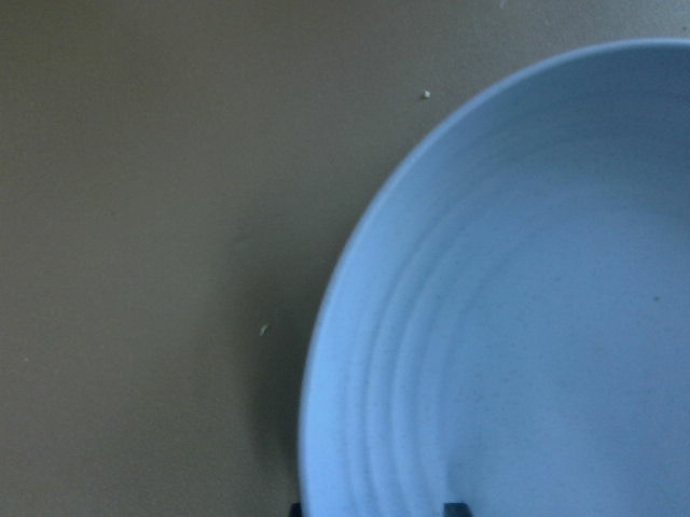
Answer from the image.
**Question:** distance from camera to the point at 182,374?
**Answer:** 5.9 inches

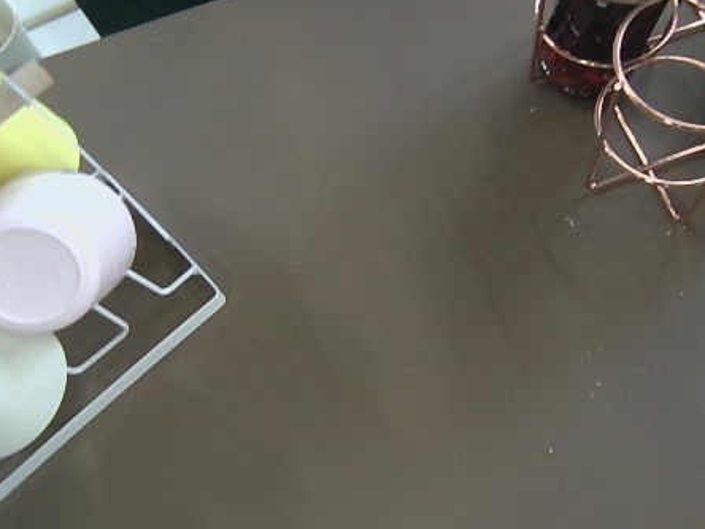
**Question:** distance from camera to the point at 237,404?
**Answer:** 17.8 inches

